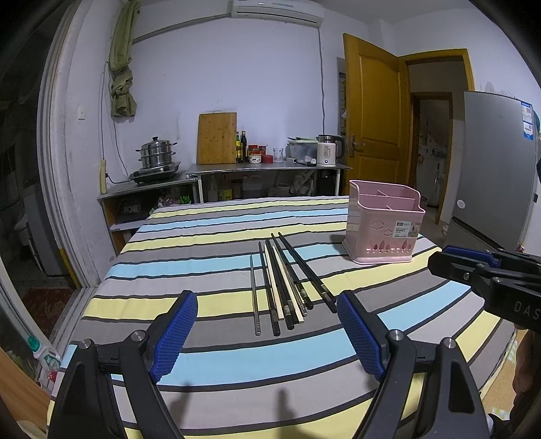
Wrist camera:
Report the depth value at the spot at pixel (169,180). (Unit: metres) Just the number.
1.193
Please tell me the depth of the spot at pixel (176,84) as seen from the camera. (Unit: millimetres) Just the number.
1255
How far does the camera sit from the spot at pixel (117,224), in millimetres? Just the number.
1225
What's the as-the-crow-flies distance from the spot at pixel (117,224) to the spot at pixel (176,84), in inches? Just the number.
47.8
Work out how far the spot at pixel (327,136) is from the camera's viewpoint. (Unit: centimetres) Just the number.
132.9
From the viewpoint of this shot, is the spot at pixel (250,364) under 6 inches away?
nope
